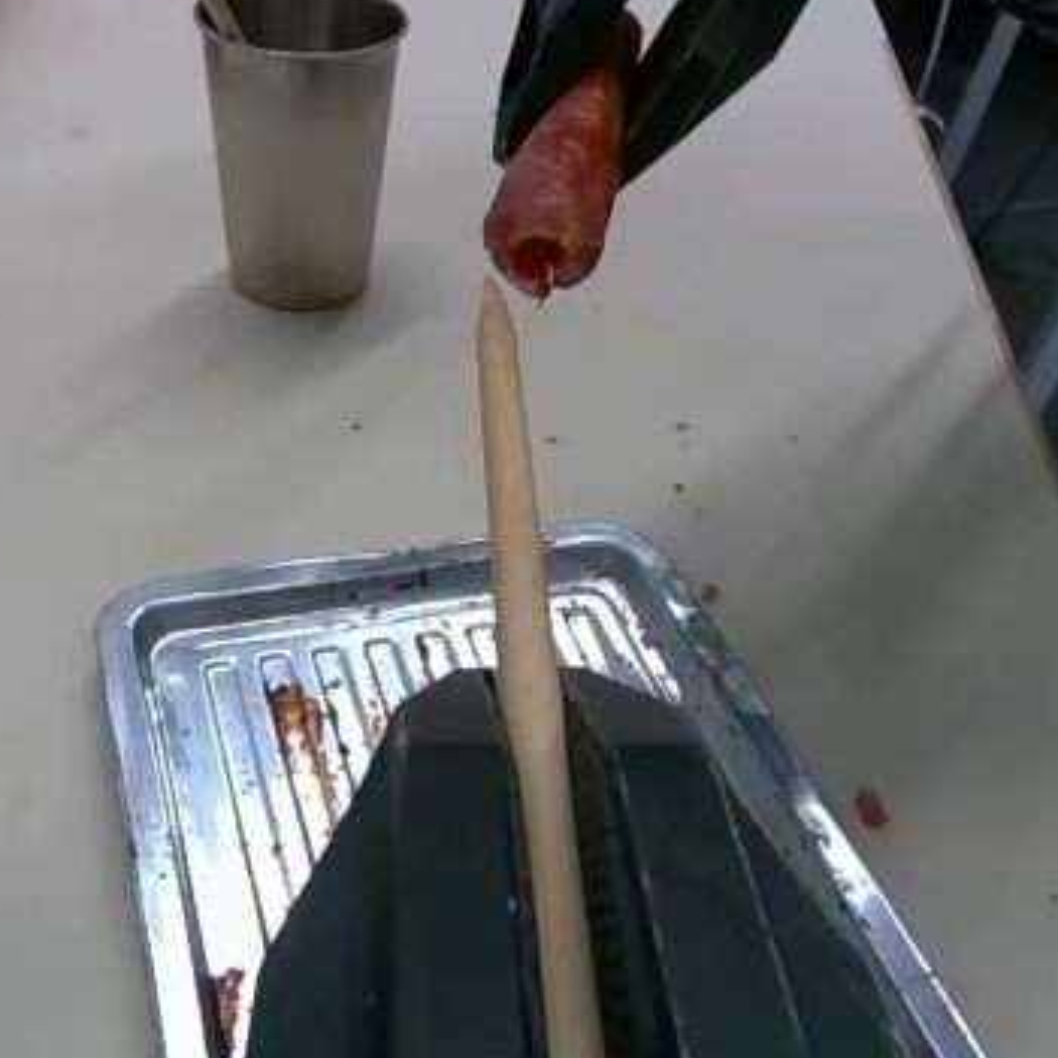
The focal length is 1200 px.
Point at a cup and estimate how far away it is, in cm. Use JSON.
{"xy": [303, 92], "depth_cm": 34.0}
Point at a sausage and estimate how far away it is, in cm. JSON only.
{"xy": [572, 167], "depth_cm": 16.7}
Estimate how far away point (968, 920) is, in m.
0.242
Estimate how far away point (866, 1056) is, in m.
0.061
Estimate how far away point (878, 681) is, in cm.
28.8
